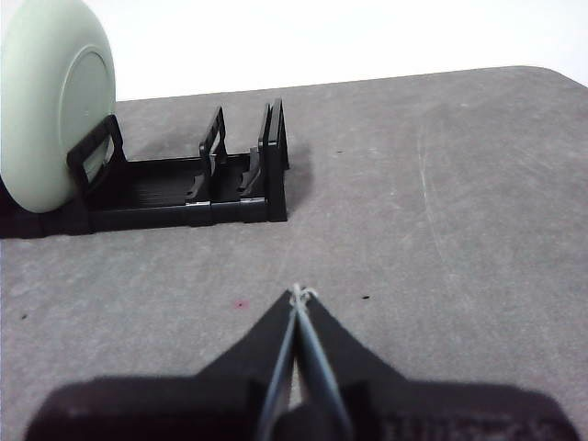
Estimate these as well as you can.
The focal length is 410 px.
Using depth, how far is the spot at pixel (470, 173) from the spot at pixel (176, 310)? 0.31 metres
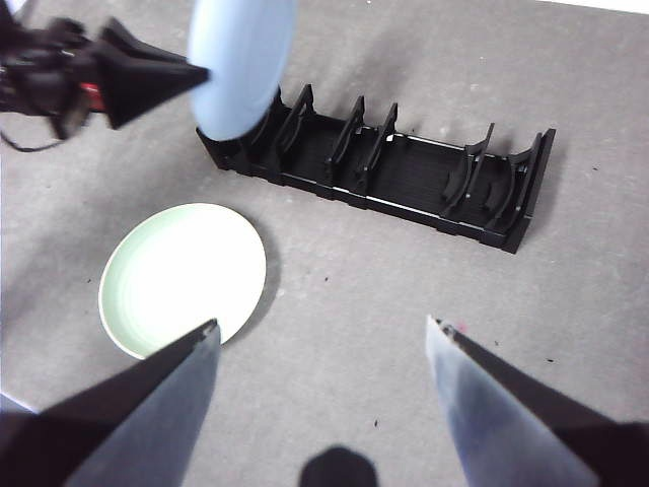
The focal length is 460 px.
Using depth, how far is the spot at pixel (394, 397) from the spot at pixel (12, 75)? 0.44 metres
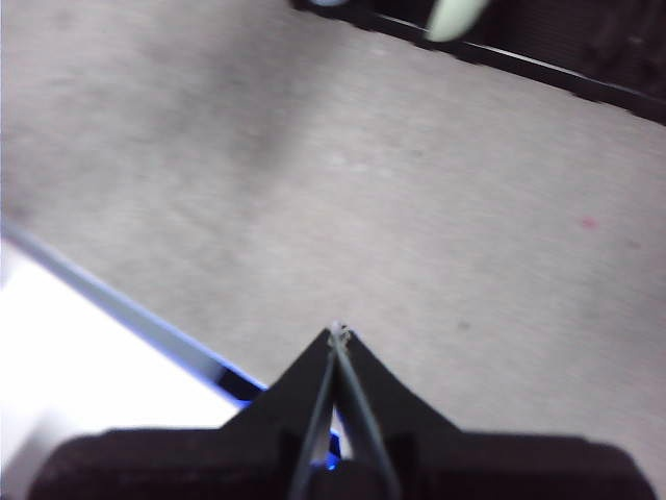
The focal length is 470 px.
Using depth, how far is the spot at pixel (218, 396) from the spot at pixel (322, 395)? 0.37 metres
